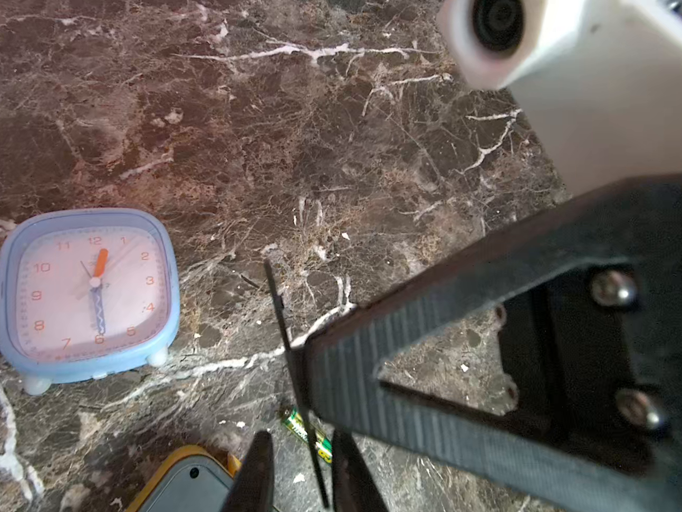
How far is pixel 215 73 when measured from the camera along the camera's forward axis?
0.31 m

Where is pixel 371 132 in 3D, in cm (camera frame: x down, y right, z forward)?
(-12.4, 3.0, 38.2)

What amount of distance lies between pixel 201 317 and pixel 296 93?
22.7 centimetres

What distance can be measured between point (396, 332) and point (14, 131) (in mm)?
301

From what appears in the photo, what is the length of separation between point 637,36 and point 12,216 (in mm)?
312

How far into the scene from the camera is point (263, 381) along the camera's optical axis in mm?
258

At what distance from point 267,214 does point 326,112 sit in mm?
131

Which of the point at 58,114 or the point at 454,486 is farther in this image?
the point at 454,486

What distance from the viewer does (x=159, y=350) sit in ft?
0.63

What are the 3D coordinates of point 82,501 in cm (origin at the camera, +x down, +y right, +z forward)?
(13.3, -15.0, 19.1)

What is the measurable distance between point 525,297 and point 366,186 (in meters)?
0.27

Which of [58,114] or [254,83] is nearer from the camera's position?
[58,114]

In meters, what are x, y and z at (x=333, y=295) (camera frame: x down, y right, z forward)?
(0.032, -0.009, 0.305)

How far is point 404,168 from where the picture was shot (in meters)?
0.39

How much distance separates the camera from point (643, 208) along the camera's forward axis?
0.08 m

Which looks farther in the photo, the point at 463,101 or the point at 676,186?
the point at 463,101

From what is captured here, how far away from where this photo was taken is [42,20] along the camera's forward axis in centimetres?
25.3

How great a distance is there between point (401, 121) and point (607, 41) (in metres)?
0.33

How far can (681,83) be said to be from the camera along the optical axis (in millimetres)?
89

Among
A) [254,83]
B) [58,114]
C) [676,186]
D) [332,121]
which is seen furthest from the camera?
[332,121]

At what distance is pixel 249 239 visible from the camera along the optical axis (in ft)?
0.93

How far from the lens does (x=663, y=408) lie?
0.237 feet

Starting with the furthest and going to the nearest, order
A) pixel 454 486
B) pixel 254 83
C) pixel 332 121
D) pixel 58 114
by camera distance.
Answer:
pixel 332 121 > pixel 254 83 > pixel 454 486 > pixel 58 114
